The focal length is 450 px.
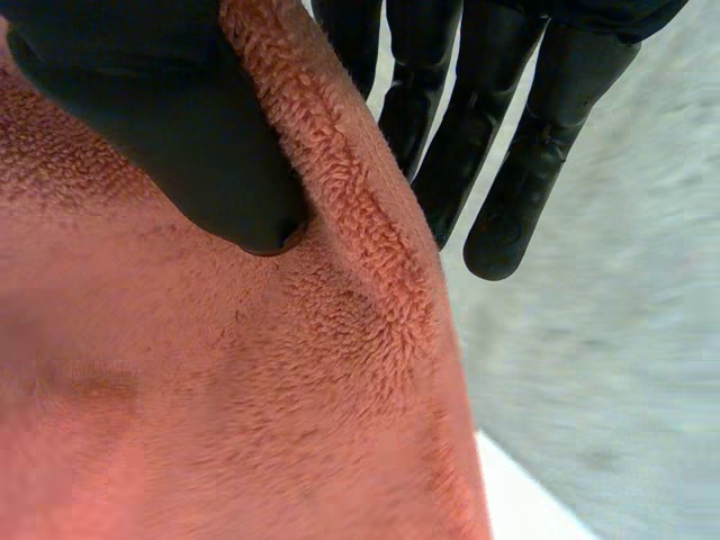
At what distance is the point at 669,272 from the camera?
1.444ft

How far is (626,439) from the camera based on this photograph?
0.454 meters

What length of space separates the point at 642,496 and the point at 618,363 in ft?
0.433

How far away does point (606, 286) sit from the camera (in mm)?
471

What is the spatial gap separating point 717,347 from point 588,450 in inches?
6.39

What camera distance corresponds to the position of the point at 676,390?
16.98 inches

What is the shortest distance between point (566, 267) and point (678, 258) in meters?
0.104

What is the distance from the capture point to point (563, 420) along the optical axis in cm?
48.8

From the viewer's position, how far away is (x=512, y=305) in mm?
527

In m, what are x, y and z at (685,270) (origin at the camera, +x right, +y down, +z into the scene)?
(0.325, 0.004, 0.433)

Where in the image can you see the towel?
(226, 394)

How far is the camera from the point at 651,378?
0.444m

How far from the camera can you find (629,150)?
0.466 m

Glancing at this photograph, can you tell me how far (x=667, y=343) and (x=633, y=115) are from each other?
0.240 meters

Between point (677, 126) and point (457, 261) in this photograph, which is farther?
point (457, 261)

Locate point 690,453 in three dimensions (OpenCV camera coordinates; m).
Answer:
(0.322, 0.181, 0.423)
